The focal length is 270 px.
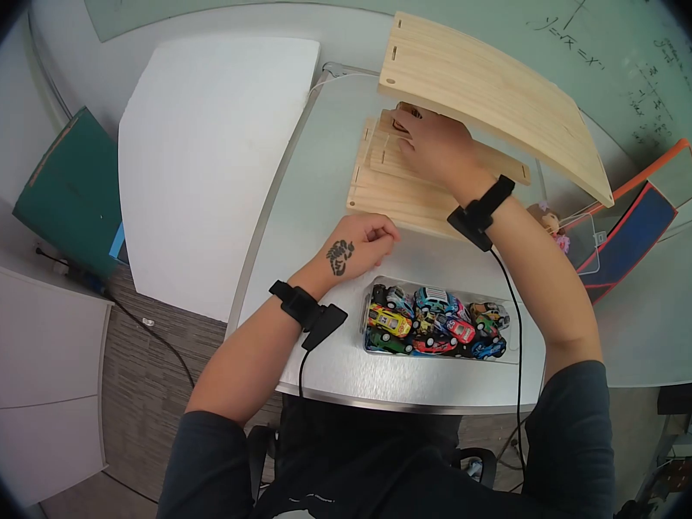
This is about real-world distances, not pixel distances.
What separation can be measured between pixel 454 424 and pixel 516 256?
0.46 metres

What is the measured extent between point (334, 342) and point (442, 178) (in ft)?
0.86

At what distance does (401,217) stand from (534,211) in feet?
0.89

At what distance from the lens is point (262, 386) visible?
29.0 cm

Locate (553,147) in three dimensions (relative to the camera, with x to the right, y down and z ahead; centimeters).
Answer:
(22.1, -11.9, 19.9)

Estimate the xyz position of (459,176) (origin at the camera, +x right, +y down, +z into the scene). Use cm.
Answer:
(13.1, -9.6, 27.7)

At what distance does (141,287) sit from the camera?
886 millimetres

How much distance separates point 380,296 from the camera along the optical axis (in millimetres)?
358

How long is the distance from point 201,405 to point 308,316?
18.0 centimetres

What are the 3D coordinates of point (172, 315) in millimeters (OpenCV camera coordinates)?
(-719, 229, 916)

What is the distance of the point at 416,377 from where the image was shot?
365 mm

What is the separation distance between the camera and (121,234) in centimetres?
75.9

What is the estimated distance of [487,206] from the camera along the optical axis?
0.27m

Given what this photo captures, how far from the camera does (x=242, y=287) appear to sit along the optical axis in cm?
36.4

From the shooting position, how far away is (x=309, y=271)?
1.089 ft

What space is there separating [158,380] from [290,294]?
3.332 feet

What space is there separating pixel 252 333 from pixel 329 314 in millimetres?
102

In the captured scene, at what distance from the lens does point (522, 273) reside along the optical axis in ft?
0.86
